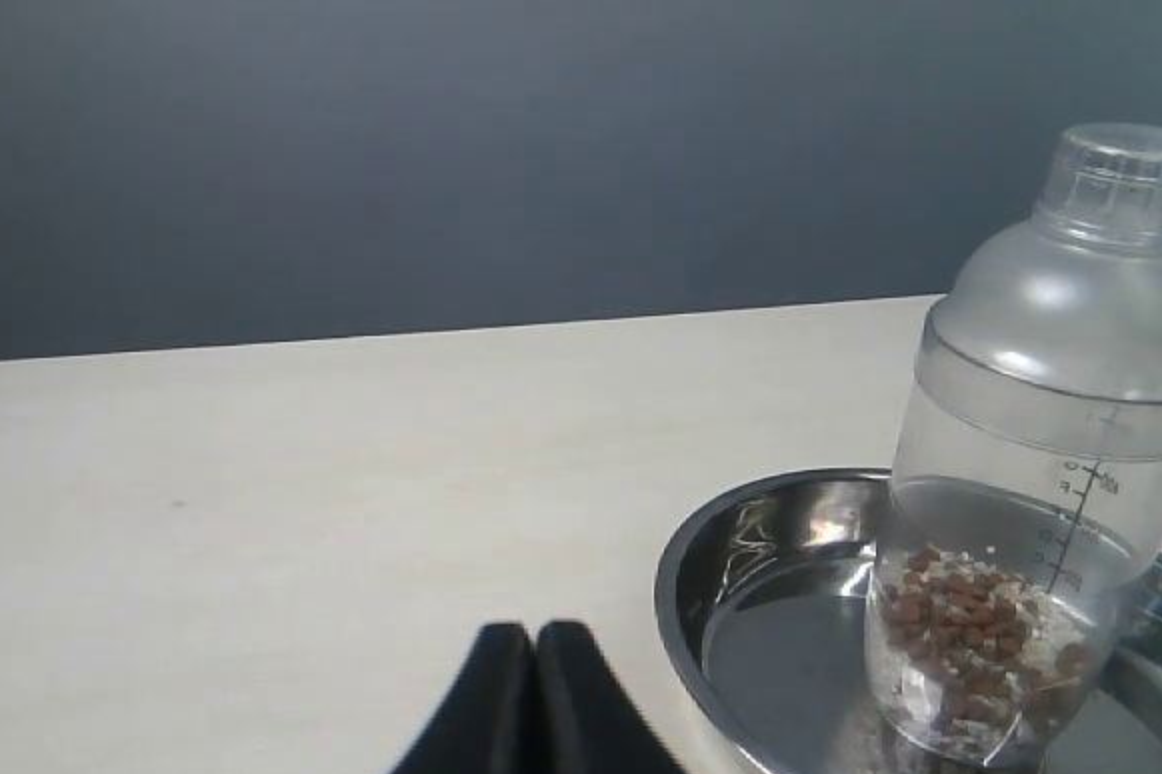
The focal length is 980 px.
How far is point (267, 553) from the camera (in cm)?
46.8
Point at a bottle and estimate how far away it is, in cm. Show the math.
Location: (1025, 531)
Edges: (976, 765), (1104, 125)
Size in pixels = √((1104 − 976)² + (765 − 125)²) = 653 px
True size ≈ 22.0 cm
Depth = focal length × true size ÷ size in pixels = 980 × 22.0 ÷ 653 = 33.0 cm
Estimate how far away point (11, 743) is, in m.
0.361
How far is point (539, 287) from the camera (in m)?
1.031
